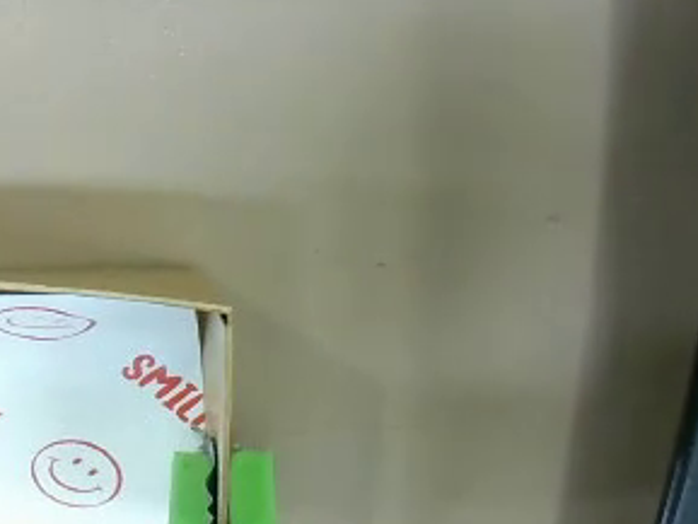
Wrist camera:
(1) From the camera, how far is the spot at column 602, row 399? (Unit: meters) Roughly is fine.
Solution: 0.15
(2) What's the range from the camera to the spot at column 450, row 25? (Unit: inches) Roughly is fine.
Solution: 5
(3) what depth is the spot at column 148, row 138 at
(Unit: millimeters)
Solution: 129
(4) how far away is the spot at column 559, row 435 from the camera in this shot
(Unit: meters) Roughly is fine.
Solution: 0.16
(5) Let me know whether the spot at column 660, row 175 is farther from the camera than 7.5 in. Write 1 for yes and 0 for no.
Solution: 0
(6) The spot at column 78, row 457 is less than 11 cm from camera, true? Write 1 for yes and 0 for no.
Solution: 0
